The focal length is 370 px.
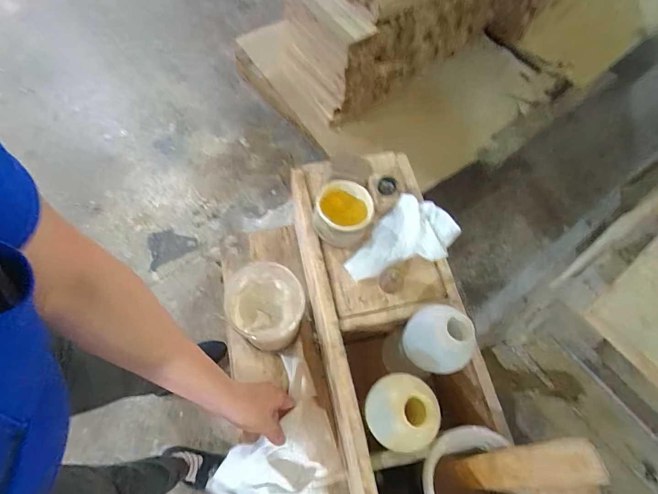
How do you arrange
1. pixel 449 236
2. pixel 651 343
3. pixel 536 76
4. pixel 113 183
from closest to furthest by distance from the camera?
pixel 651 343, pixel 449 236, pixel 113 183, pixel 536 76

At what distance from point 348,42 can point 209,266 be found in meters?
0.888

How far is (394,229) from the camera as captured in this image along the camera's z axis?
0.528 metres

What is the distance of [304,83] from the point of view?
1.445 metres

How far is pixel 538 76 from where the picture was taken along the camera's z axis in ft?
5.154

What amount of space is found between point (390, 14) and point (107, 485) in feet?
4.879

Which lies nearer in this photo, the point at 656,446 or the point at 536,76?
the point at 656,446

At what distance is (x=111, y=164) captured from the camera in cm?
144.6

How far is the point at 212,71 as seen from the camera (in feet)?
5.417

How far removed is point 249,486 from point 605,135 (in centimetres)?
179.0

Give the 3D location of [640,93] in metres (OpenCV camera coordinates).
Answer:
(1.215, -0.597, 1.433)

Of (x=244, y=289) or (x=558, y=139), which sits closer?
(x=244, y=289)

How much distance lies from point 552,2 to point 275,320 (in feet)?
7.115

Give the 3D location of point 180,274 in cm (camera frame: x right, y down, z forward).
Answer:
(-52.0, 9.6, 128.9)

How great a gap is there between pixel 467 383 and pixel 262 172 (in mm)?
1215

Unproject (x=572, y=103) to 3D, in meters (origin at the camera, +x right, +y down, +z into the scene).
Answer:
(1.281, -0.753, 1.935)

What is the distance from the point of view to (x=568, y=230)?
1333 millimetres

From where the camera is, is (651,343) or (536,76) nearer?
(651,343)

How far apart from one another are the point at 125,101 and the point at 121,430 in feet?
4.115

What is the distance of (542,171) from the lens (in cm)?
151.0

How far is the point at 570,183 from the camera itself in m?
1.489

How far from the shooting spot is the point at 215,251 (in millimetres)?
1358

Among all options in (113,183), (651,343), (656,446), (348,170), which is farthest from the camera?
(113,183)
